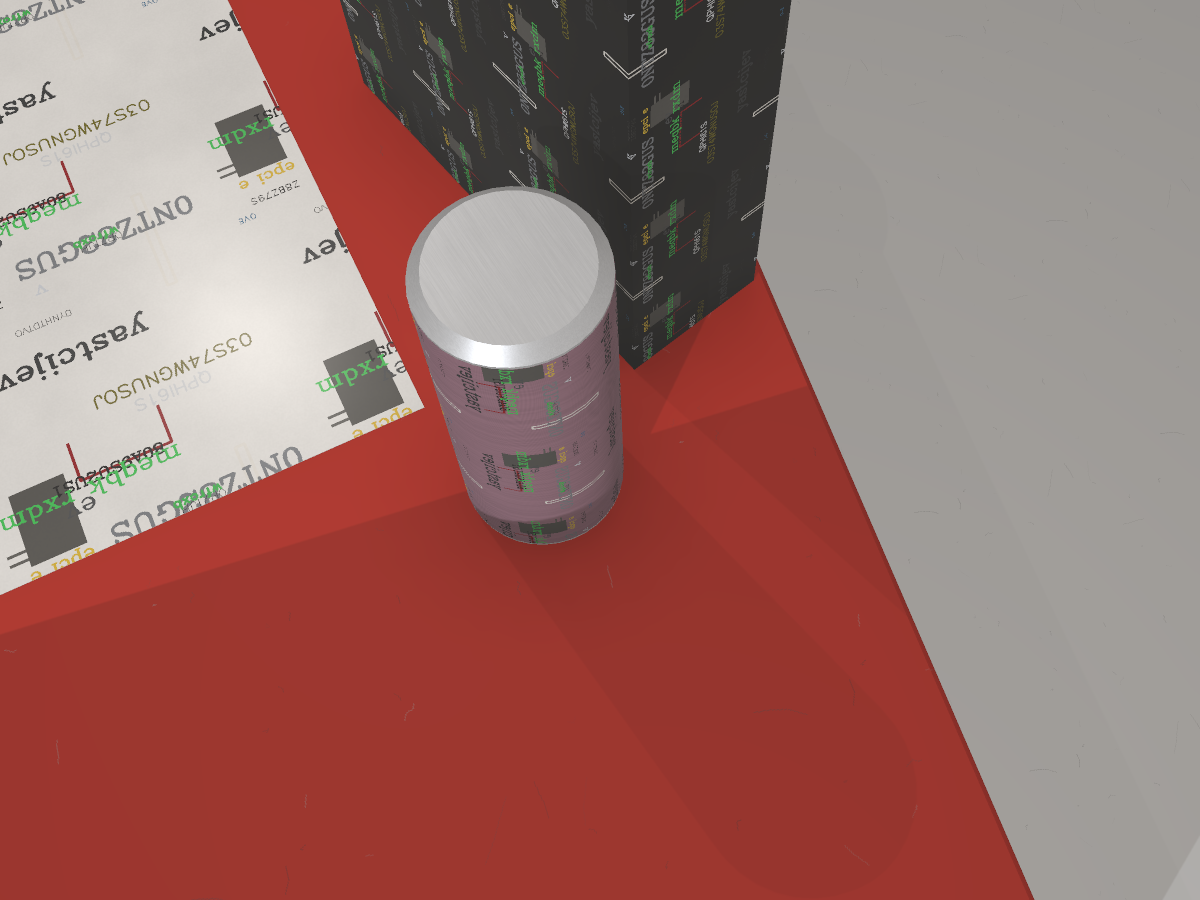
closer to viewer the can @ x=524, y=357 vs the point at x=49, y=270:
The can @ x=524, y=357.
measured depth of the point at x=725, y=9:
34.8 centimeters.
depth reading for the point at x=1001, y=621:
133.1 centimeters.
point-to-point distance the can @ x=524, y=357–the point at x=725, y=9:
10.1 centimeters.
distant one of the point at x=623, y=296, the point at x=531, y=396:
The point at x=623, y=296.
